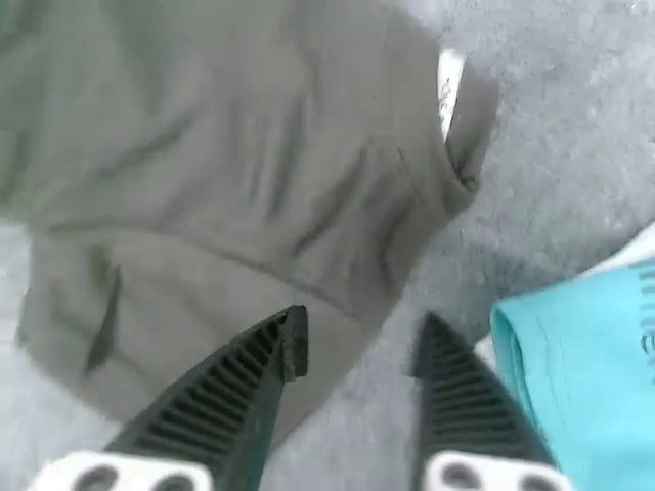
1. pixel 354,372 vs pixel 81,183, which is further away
Pixel 354,372
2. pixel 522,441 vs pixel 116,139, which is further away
Pixel 116,139
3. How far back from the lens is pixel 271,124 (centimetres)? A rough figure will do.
Approx. 20 centimeters
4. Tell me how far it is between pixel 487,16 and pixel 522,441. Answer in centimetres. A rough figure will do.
Approx. 19 centimeters
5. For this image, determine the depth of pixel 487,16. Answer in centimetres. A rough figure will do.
Approx. 21 centimeters
